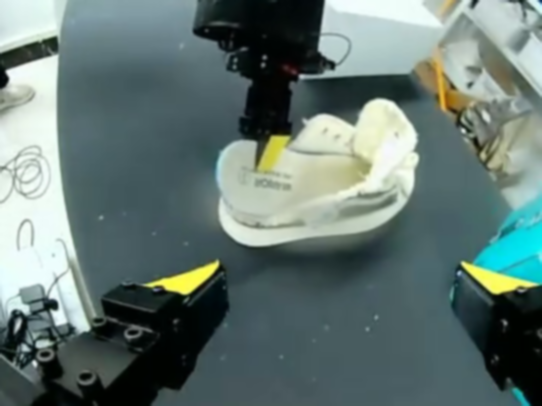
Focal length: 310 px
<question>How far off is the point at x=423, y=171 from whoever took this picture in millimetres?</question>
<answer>Somewhere near 473 millimeters.</answer>
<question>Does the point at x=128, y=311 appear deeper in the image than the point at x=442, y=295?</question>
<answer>nope</answer>
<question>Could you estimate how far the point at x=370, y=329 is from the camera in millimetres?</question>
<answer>329 millimeters, roughly.</answer>
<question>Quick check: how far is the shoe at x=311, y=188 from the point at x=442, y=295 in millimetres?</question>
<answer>That's roughly 240 millimeters.</answer>
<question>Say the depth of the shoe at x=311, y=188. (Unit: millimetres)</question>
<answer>Approximately 331 millimeters.</answer>
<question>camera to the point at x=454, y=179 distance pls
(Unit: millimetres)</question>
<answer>Depth: 487 millimeters.</answer>
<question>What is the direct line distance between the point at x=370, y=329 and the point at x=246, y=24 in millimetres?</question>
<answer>My estimate is 330 millimeters.</answer>
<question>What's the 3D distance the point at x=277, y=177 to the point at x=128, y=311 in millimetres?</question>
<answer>roughly 247 millimeters</answer>
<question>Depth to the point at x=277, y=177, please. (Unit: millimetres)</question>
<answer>About 313 millimeters.</answer>
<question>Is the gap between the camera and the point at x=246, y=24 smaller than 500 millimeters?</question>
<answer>yep</answer>
